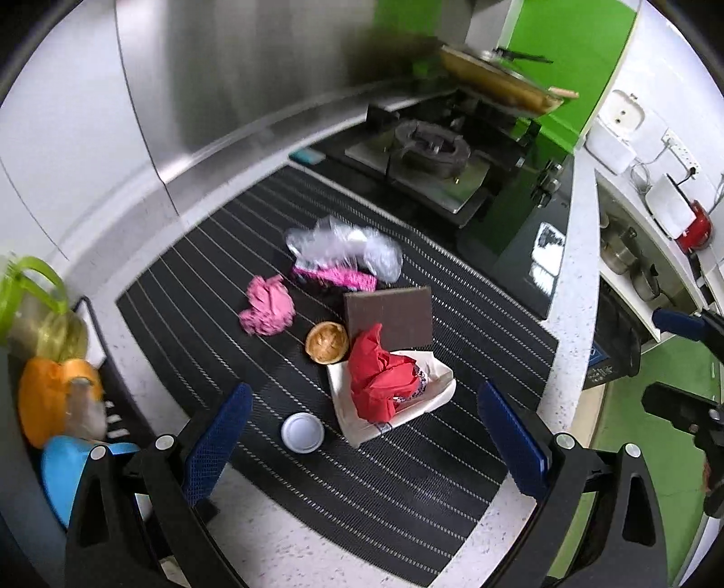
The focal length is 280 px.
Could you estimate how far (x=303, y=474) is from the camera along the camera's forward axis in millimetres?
189

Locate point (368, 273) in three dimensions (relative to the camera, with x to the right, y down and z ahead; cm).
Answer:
(0.3, -3.0, 25.3)

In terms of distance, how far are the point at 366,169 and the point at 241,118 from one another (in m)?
0.19

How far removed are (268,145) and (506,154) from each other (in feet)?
1.49

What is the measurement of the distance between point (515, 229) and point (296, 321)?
316mm

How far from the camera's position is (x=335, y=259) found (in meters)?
0.23

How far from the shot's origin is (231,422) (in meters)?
0.09

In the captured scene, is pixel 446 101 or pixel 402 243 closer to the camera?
pixel 402 243

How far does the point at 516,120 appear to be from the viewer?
1.782 feet

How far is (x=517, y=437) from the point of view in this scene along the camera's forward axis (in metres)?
0.07

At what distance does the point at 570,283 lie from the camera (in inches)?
12.67

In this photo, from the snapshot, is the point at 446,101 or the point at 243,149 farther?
the point at 446,101

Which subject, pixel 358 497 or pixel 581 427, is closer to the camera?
pixel 358 497

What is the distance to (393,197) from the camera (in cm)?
33.8

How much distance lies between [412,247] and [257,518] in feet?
1.01

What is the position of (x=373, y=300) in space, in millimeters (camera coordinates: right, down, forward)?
(6, -5, 218)

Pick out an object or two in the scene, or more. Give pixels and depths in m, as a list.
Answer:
- trash [358,317]: 0.217 m
- striped mat [189,289]: 0.250 m
- white lid [302,433]: 0.198 m

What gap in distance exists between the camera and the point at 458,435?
0.22 meters
